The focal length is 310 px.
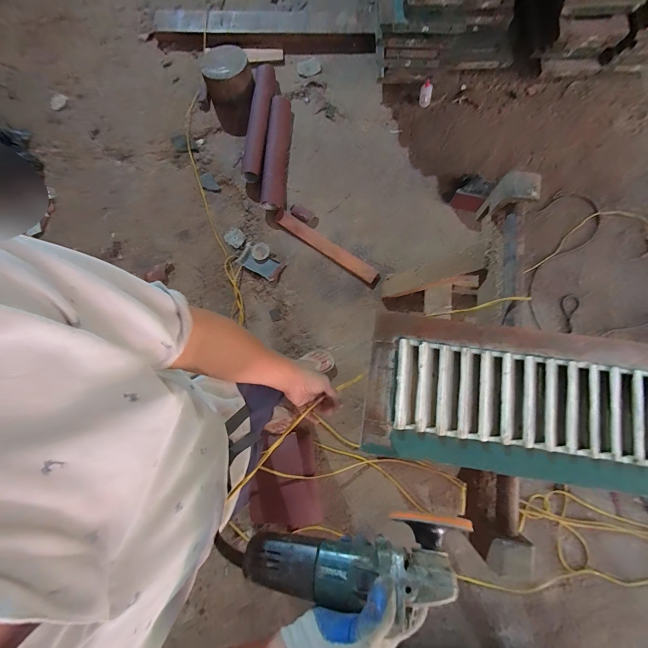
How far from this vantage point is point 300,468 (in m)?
1.286

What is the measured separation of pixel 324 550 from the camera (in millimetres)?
387

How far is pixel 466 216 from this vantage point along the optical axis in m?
1.505

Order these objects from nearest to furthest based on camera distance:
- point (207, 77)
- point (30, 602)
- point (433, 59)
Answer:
point (30, 602) → point (433, 59) → point (207, 77)

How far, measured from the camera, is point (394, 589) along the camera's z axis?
12.79 inches

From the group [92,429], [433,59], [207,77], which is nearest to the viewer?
[92,429]

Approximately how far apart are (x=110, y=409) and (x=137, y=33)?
2.498 meters

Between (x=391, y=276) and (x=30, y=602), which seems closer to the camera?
(x=30, y=602)

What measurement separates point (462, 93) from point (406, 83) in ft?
1.104

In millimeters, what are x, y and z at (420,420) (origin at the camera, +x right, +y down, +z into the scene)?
(185, 185, 595)

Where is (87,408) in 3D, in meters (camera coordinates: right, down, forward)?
(-0.168, 0.060, 0.220)

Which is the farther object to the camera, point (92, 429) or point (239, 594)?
point (239, 594)

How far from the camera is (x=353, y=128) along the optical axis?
1.650 m

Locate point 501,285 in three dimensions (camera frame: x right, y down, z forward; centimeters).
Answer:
(44.9, -9.7, 78.7)

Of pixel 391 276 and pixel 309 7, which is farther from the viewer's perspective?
pixel 309 7

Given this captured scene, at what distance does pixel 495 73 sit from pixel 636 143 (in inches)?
31.87

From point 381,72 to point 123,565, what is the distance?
1982 millimetres

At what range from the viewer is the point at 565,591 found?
48.22 inches

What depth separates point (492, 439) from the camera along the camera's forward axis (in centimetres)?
60.1

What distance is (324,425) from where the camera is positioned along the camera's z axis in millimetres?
1360

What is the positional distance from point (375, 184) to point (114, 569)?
164.5 cm

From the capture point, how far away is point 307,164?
159.6 cm

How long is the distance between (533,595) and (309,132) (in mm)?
2308
